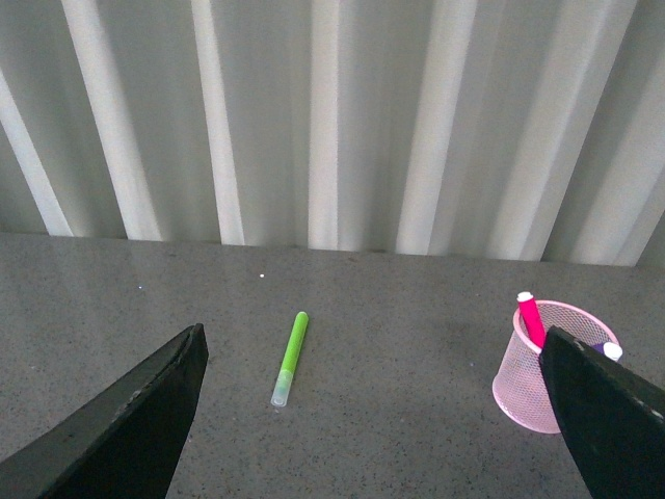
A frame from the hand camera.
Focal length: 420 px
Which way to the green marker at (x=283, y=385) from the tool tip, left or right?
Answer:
Pretty sure it's left.
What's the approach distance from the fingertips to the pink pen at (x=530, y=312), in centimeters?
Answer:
Approx. 21.2 centimeters.
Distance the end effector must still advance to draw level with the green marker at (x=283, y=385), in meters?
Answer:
That'd be 0.227 meters.
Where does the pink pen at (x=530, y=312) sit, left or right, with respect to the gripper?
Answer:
Easy: right.
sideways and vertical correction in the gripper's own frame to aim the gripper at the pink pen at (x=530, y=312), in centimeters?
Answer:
Move the gripper 16.6 centimeters right and 15.7 centimeters down.
